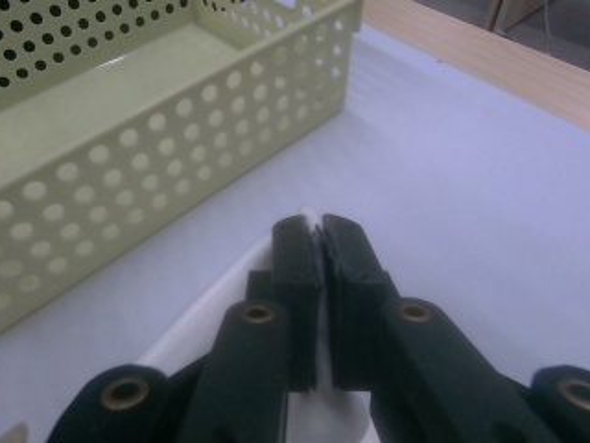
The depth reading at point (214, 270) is 216 millimetres.
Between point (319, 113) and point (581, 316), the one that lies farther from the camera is point (319, 113).
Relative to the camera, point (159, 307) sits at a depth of 204 millimetres.
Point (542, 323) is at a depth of 190 millimetres.
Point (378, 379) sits 71 millimetres from the camera.
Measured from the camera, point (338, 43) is 238 millimetres away.
